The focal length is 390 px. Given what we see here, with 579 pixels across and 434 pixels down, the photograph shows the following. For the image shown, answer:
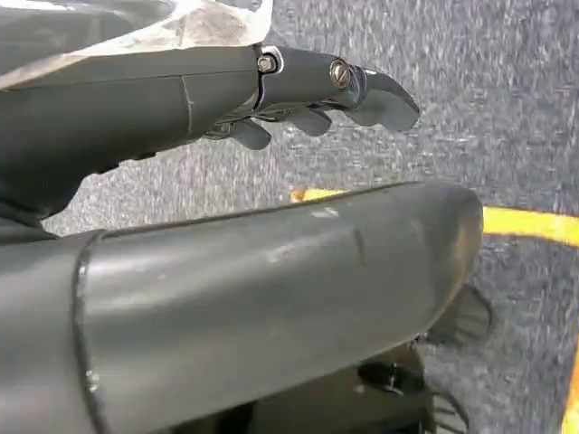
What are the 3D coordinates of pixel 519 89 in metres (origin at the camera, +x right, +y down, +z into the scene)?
(0.323, -0.178, 0.524)

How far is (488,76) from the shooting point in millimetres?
546

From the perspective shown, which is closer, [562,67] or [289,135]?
[562,67]

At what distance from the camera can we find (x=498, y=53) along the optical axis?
0.538 meters

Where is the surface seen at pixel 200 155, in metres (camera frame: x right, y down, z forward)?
(-0.202, -0.139, 0.893)

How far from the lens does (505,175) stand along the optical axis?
53.5 centimetres

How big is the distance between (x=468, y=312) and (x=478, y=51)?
38.5 cm

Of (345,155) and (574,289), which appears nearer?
(574,289)

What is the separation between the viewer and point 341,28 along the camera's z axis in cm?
67.5

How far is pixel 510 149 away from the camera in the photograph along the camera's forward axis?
531mm

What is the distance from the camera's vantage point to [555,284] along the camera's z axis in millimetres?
501

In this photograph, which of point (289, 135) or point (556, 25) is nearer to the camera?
point (556, 25)

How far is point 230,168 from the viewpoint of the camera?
0.839 meters

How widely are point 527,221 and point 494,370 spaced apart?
8.68 inches

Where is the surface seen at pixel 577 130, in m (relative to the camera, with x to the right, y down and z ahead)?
(0.379, -0.114, 0.487)

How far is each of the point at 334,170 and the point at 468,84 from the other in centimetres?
25.5

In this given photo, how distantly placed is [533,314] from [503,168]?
0.208 metres

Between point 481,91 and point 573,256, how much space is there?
0.857 feet

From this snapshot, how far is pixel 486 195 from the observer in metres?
0.550

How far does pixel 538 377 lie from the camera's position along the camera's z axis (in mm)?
512

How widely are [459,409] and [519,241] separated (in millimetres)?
270
